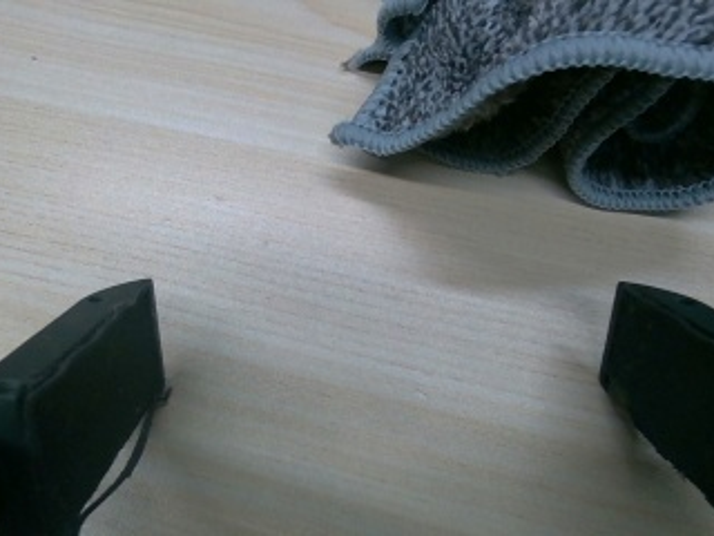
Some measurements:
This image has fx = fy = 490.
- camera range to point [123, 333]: 6.8cm
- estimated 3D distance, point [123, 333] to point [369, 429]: 4.9cm
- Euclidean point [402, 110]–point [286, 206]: 3.5cm
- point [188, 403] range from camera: 9.4cm
